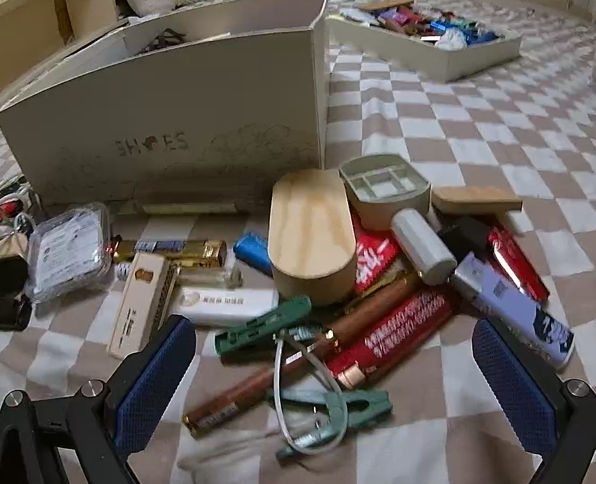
**I'm trying to figure out if the green clip at (333, 411) or the spot at (248, 130) is closer to the camera. Which?**
The green clip at (333, 411).

**How much is the distance from the spot at (179, 332) to the green clip at (333, 411) in centimeters?**
6.9 centimetres.

**Checking: how far is the spot at (179, 332) from my camera right now in centimeters?**
10.2 centimetres.

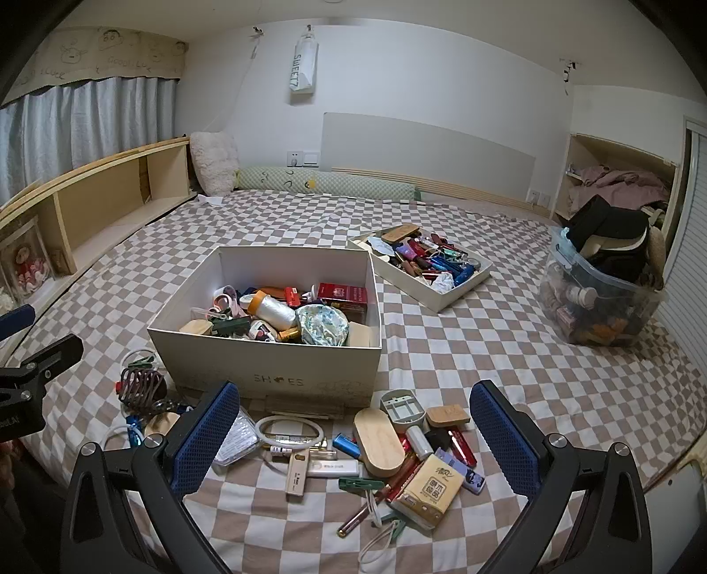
**I'm trying to figure out if the spot at (236, 273) or the spot at (315, 336) is closer to the camera. Which?**
The spot at (315, 336).

**How much is the distance from the lidless tray at (424, 265) to the shoe box at (270, 353) in centimeters?**
45.2 centimetres.

**Checking: how far is the shoe box at (270, 353) from my camera right now in centimeters?**
29.3 centimetres.

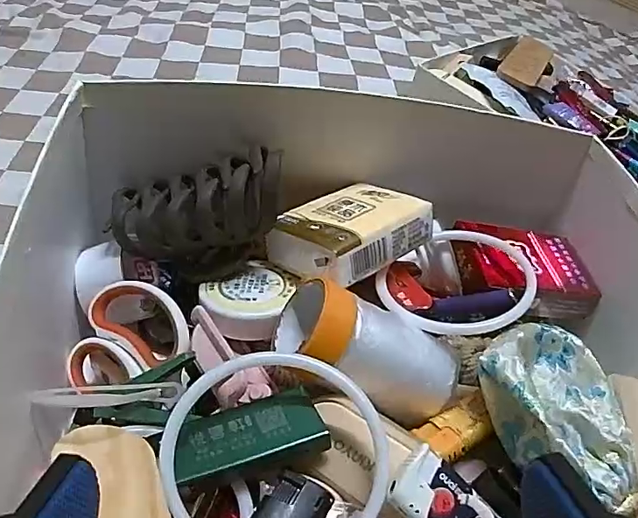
**I'm trying to figure out if the spot at (204, 345) or the big white box at (338, 139) is closer to the camera. Which?**
The spot at (204, 345).

**How much is the distance from the big white box at (338, 139) to the spot at (80, 119) in centimeters?**
13.5 centimetres.

**Checking: how far is the spot at (98, 283) from my camera right now in centimeters?**
24.2 centimetres.

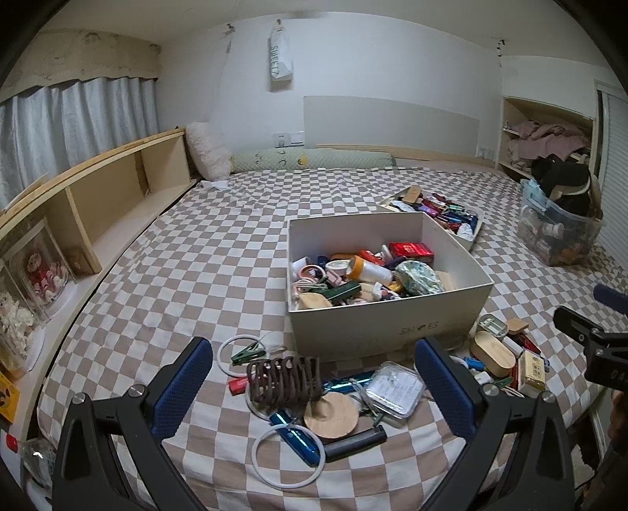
**I'm trying to figure out if the spot at (299, 225) or the white shoe box at (387, 328) is closer to the camera. Which?**
The white shoe box at (387, 328).

**How much is the distance from the white shoe box at (387, 328) to the wooden disc at (332, 415) in centimeters?**
13.4 centimetres.

**Checking: how far is the wooden disc at (332, 415) from my camera right now in centimeters?**
25.1 centimetres.

